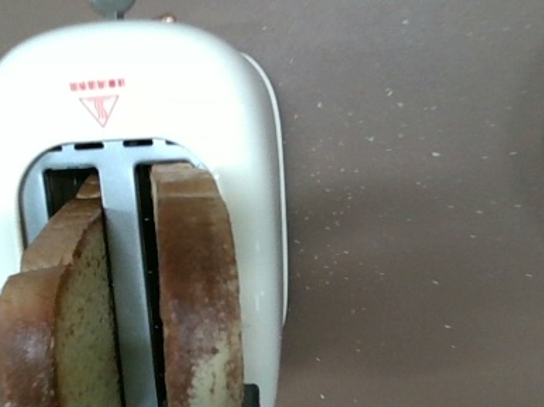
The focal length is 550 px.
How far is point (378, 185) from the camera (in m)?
0.39
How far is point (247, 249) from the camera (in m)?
0.24
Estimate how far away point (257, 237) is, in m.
0.24
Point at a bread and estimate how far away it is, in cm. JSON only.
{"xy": [196, 255], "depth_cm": 15.5}
